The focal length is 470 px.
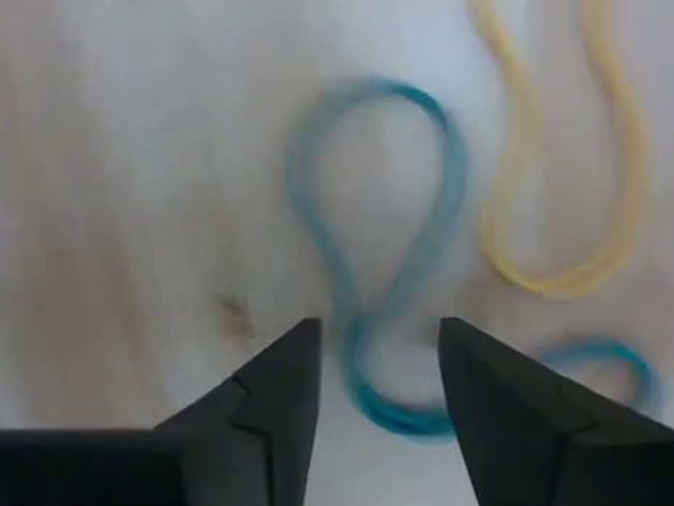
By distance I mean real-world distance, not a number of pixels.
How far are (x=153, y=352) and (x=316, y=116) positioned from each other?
0.07m

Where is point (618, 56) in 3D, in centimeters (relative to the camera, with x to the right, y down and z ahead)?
(6.0, -4.1, 9.8)

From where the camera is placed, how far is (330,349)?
0.367 feet

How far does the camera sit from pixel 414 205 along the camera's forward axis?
0.10 metres

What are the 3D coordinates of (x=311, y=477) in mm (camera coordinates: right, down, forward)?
(-7, 58, 120)

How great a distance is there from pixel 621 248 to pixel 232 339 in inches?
3.69

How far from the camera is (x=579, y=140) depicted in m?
0.10

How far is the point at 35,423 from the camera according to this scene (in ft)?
0.37

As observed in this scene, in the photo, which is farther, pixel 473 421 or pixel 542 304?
pixel 542 304

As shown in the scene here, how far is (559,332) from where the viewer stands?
4.46 inches

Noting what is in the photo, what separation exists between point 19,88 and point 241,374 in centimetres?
7.5

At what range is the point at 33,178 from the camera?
99 mm

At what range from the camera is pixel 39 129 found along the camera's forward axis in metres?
0.10

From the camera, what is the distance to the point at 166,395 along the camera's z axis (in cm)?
11.3

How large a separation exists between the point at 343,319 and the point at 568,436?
5.9 cm

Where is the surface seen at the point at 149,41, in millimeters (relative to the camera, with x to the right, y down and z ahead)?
(-38, -43, 94)

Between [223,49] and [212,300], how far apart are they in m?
0.05

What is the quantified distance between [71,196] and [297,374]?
2.57 inches

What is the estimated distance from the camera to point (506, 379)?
2.91 inches
